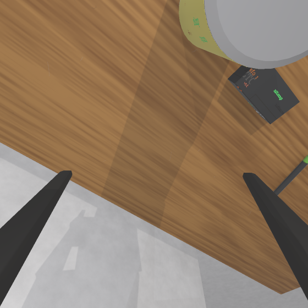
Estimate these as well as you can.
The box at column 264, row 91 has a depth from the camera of 8 inches.
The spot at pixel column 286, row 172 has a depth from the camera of 11 inches.
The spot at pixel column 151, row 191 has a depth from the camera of 12 inches.
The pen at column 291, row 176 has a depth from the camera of 11 inches.
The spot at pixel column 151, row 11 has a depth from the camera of 7 inches.
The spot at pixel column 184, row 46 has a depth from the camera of 8 inches.
